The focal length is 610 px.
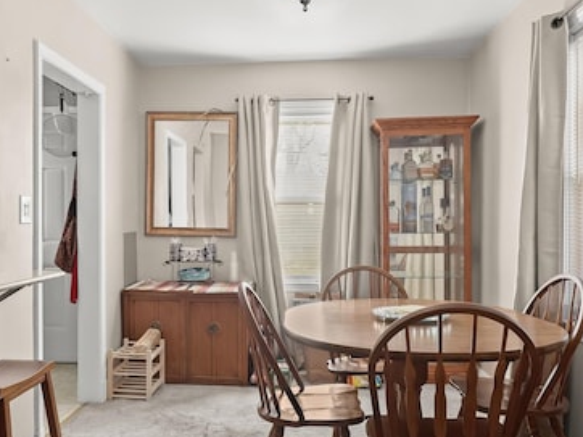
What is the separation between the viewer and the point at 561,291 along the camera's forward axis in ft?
9.30

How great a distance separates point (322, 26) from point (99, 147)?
163 centimetres

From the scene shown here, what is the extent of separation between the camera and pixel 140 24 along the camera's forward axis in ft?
12.5

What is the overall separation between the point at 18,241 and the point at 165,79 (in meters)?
2.38

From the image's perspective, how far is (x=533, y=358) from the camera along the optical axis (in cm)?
182

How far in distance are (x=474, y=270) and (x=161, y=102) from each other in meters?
2.71

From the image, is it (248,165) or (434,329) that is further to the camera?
(248,165)

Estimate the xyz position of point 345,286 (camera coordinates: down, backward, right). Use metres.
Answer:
(0.48, -4.36, 0.37)

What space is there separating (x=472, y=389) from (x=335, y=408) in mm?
682

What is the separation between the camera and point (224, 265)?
4754 mm

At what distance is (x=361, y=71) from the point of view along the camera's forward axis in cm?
476

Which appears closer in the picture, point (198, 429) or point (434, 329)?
point (434, 329)

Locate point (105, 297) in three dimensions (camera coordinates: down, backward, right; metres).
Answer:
(0.52, -3.92, -1.22)

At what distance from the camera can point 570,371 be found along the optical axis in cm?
298

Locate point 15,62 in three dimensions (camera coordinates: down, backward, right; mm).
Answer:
(-705, -2679, -1249)

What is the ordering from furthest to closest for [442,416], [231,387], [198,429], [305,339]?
[231,387]
[198,429]
[305,339]
[442,416]

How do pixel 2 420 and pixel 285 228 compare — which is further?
pixel 285 228

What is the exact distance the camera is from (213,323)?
14.0 feet

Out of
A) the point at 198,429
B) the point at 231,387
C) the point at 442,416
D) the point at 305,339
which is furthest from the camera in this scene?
the point at 231,387

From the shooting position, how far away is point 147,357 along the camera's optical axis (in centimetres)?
392

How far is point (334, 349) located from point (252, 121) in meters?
2.90

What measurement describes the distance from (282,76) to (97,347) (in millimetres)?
2439

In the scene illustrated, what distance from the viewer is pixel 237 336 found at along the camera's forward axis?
4.27m
